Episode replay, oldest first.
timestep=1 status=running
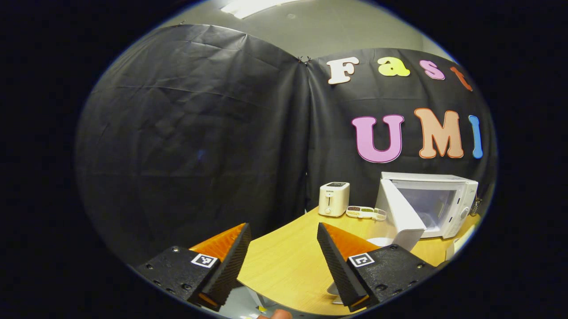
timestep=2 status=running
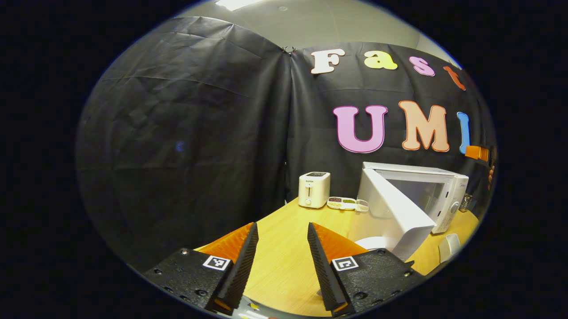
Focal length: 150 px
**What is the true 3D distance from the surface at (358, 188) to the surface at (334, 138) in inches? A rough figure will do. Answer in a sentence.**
I get 14 inches.

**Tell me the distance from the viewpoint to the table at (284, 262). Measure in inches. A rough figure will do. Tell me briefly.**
Maybe 10 inches.

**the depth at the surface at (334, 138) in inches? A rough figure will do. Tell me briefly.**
31 inches, roughly.

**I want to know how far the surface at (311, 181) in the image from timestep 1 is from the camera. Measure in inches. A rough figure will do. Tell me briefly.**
Around 36 inches.

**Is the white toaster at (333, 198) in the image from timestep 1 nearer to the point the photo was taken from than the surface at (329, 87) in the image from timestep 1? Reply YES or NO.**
YES.

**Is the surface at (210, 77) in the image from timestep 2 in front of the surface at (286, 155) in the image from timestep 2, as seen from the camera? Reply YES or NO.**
YES.

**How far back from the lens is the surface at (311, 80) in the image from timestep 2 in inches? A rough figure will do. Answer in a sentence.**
The camera is 34 inches from the surface at (311, 80) in the image from timestep 2.

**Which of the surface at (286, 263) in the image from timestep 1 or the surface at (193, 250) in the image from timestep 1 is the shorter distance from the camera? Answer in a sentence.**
That would be the surface at (193, 250) in the image from timestep 1.

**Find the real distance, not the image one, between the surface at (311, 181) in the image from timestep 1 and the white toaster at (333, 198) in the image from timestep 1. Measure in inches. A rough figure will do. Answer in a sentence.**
It's about 12 inches.

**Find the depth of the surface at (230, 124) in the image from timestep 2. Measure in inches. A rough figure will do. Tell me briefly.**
Estimated at 23 inches.

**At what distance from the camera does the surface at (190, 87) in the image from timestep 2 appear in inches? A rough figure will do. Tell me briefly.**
16 inches, roughly.

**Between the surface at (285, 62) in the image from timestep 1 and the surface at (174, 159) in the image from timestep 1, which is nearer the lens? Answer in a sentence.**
That's the surface at (174, 159) in the image from timestep 1.

